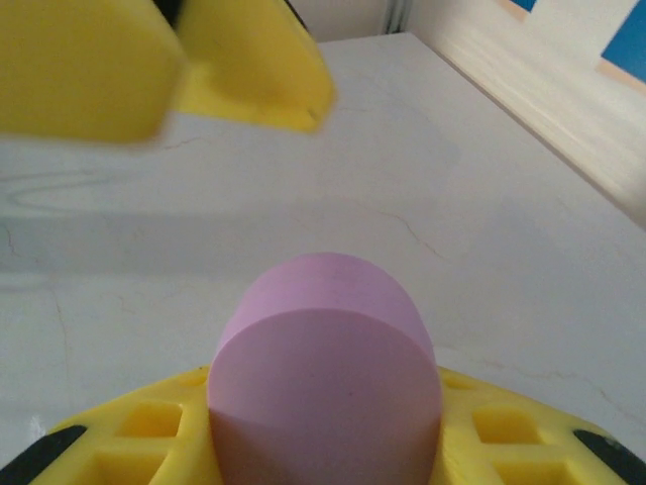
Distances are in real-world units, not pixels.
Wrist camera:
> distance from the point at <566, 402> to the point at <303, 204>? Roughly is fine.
About 323 millimetres
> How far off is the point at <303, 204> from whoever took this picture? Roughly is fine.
About 459 millimetres
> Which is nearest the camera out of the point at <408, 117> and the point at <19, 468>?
The point at <19, 468>
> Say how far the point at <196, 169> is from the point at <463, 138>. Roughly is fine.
About 376 millimetres
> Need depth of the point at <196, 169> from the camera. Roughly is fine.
About 474 millimetres
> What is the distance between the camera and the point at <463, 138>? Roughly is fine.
About 572 millimetres
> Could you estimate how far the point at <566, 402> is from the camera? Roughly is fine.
About 350 millimetres
